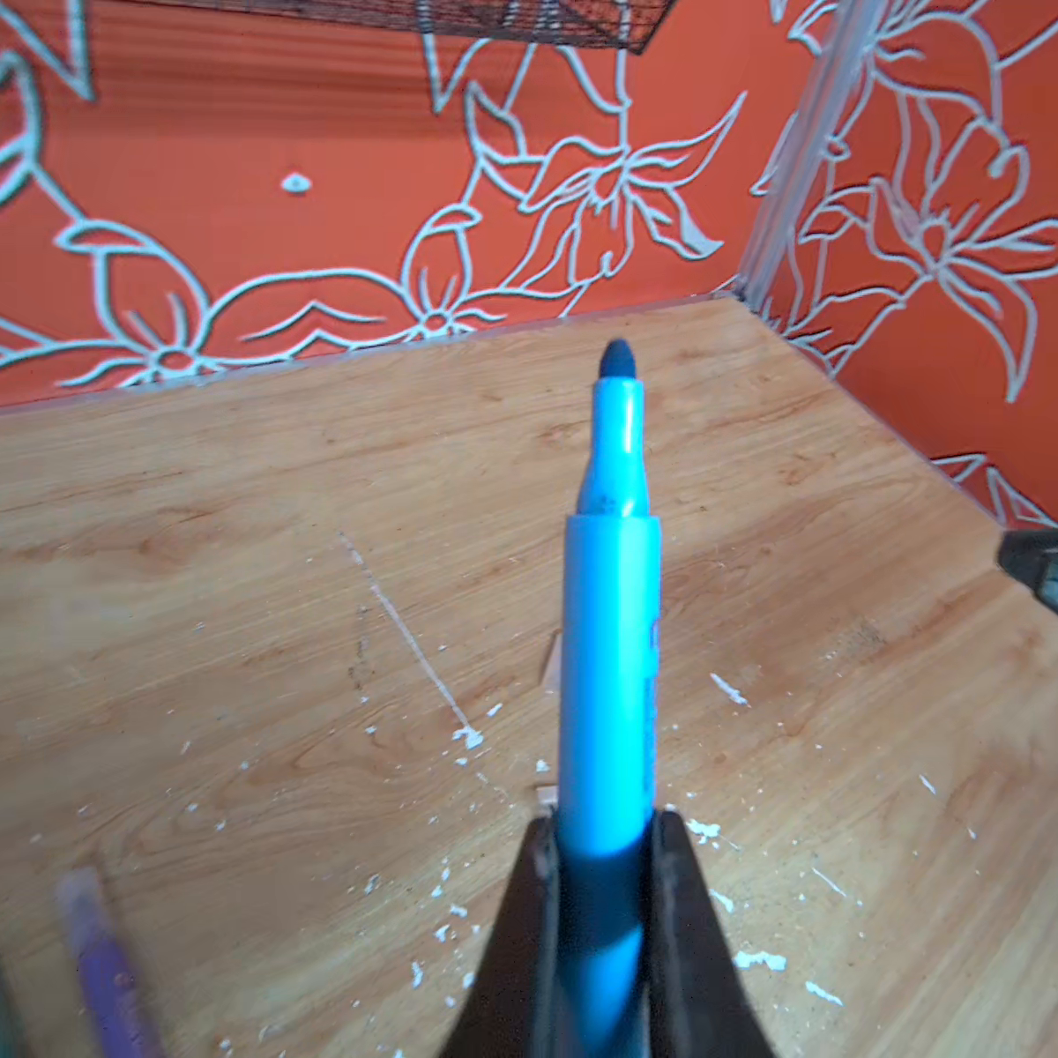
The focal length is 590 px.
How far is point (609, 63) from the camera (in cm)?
54.7
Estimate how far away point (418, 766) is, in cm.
33.6
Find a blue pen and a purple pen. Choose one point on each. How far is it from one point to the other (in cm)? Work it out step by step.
Blue pen: at (612, 541), depth ≈ 8.5 cm
Purple pen: at (113, 982), depth ≈ 24.8 cm
Gap across the image ≈ 27.3 cm
Depth gap = 24.8 - 8.5 = 16.3 cm
Distance = √(gap across the image² + depth gap²) = √(27.3² + 16.3²) = 31.8 cm
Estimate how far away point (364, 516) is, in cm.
44.2
